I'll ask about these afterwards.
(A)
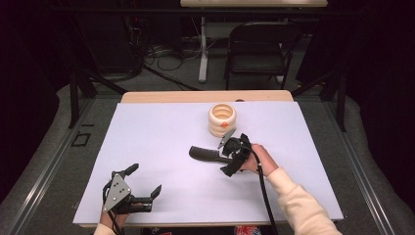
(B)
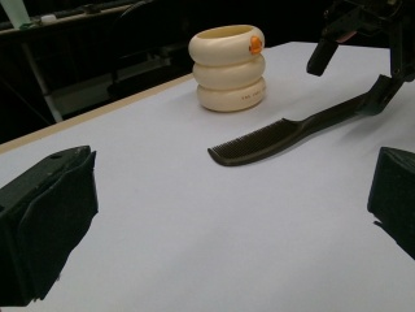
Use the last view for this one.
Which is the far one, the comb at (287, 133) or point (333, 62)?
The farther one is point (333, 62).
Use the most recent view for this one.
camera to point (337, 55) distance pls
Roughly 559 mm from the viewpoint.
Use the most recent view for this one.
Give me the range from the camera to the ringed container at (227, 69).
It's about 362 mm away.
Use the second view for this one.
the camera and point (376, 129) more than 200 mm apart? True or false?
True.
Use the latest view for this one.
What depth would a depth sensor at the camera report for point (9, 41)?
It's 924 mm away.
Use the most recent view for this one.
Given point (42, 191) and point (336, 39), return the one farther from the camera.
Point (336, 39) is the farther one.
